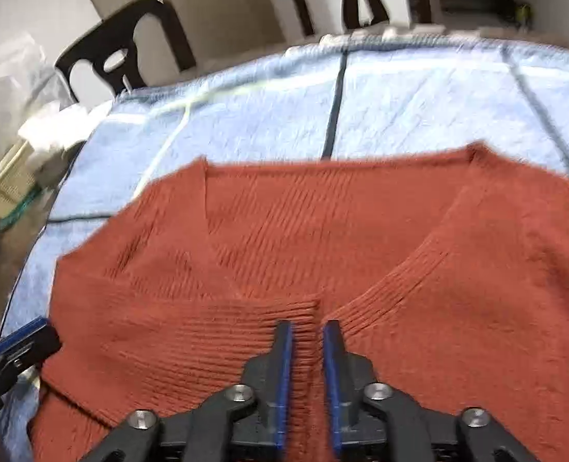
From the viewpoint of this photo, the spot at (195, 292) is 0.171 meters away.
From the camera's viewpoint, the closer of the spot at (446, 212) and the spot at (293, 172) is the spot at (446, 212).
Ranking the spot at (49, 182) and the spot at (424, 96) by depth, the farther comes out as the spot at (49, 182).
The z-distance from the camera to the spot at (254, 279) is 0.167 meters.
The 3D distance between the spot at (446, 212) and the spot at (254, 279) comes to 0.109 meters.
